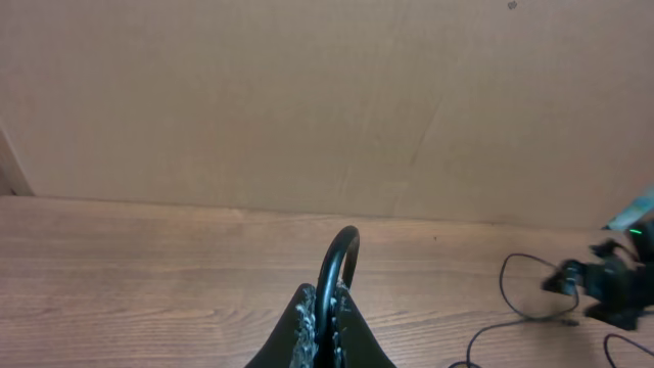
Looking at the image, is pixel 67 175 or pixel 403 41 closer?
pixel 403 41

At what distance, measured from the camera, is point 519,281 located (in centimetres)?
78.1

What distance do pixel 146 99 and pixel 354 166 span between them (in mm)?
430

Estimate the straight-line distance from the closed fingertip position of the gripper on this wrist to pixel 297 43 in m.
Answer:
0.541

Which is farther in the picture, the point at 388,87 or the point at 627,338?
the point at 627,338

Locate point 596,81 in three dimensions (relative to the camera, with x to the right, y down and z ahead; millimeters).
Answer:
(539, -208, 660)

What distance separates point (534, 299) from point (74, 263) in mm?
966

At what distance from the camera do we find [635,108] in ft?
2.342

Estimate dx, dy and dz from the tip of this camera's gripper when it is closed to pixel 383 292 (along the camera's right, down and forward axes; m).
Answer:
(0.117, 0.192, 0.597)

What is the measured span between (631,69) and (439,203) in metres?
0.464

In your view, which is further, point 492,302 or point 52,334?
point 492,302

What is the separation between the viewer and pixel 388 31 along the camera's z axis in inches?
22.05

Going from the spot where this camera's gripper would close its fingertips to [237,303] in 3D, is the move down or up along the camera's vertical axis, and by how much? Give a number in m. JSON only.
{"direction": "down", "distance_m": 0.188}

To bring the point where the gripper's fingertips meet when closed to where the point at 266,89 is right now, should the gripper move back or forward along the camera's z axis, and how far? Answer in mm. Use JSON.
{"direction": "forward", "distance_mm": 513}

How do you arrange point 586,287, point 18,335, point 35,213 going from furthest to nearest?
point 35,213, point 586,287, point 18,335

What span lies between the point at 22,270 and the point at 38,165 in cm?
21.3

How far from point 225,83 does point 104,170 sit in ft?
1.101

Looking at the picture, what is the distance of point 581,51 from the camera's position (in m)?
0.616

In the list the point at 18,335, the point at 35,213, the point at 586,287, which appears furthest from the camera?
the point at 35,213

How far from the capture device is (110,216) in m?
0.713

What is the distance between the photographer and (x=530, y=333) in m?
0.681

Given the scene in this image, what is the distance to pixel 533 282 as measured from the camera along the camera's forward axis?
2.581 feet

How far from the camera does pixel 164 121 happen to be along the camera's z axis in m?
0.631

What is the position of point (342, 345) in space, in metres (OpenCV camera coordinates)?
(0.003, 0.030, 0.062)

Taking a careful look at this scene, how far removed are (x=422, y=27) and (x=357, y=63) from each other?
12.4cm

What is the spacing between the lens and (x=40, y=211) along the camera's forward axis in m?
0.689

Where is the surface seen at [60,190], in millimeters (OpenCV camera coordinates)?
(-582, 13, 715)
